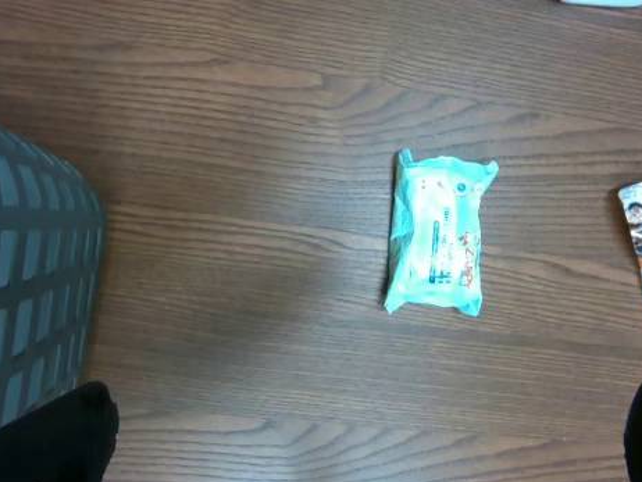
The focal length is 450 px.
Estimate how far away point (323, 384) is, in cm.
37.7
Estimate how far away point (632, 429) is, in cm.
9.1
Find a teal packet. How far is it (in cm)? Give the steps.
Position in the image: (443, 182)
Endpoints: (430, 303), (448, 157)
Size in the image = sqrt((448 - 430)^2 + (303 - 157)^2) = 147 px
Real size ≈ 11.6 cm
Distance from the camera = focal length * real size / size in the image = 450 * 11.6 / 147 = 35.5 cm
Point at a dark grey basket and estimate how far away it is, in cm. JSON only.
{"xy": [2, 222], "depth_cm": 18.0}
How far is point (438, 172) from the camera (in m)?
0.35
